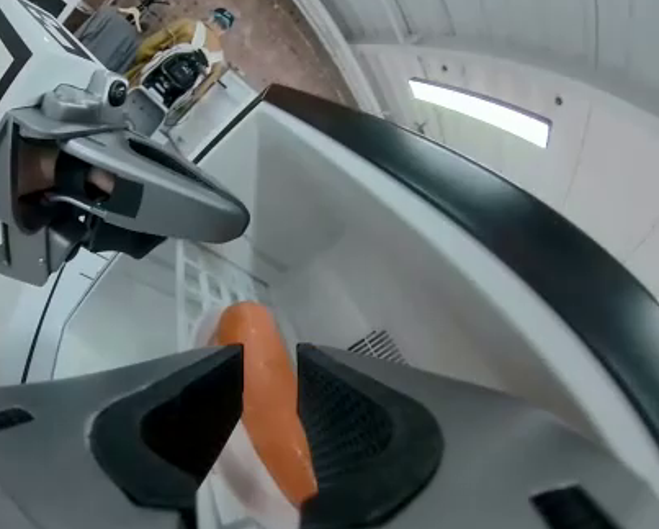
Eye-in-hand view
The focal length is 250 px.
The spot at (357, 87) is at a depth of 264 centimeters.
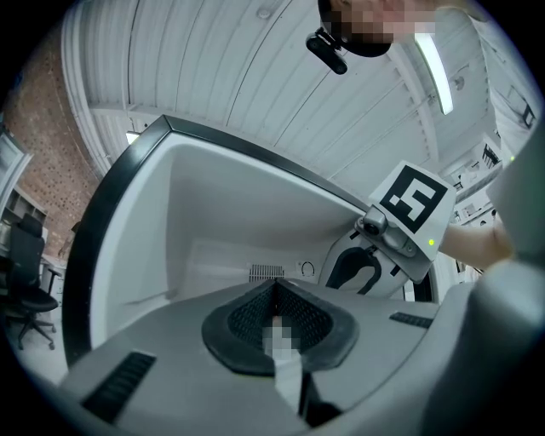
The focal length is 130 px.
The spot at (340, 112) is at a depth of 138 centimeters.
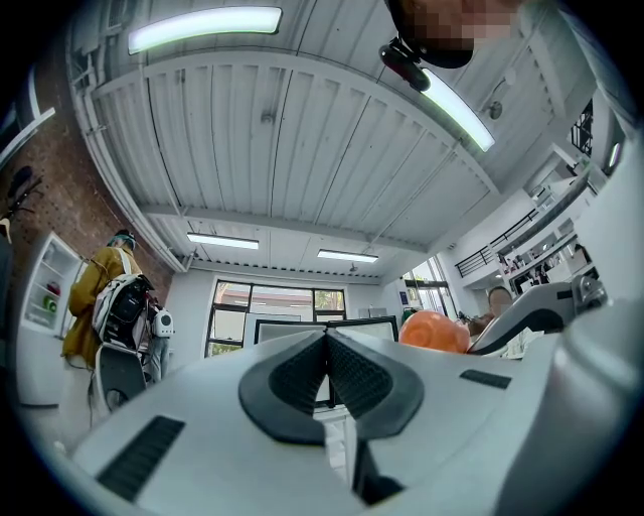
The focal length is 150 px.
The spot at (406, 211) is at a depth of 249 centimeters.
